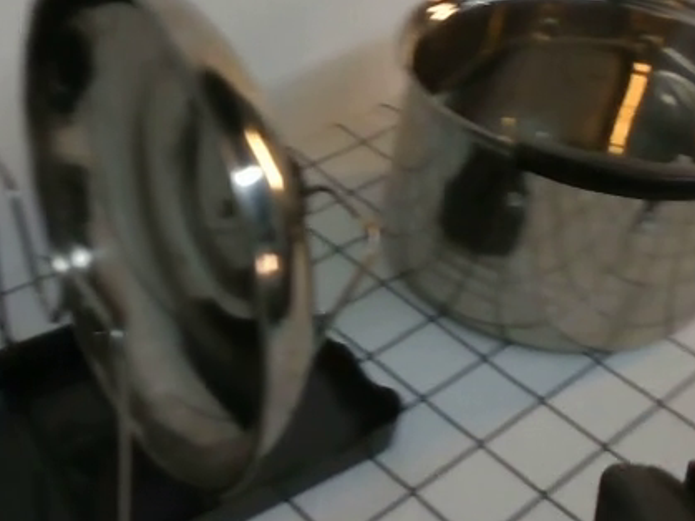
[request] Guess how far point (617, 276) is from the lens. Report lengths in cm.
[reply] 53.3
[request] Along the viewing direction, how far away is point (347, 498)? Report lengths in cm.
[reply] 46.8
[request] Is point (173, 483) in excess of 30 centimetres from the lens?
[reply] Yes
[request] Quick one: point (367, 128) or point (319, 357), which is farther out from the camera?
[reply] point (367, 128)
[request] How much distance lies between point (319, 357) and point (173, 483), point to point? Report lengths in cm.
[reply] 11.8
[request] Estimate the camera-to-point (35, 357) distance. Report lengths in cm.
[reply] 51.5
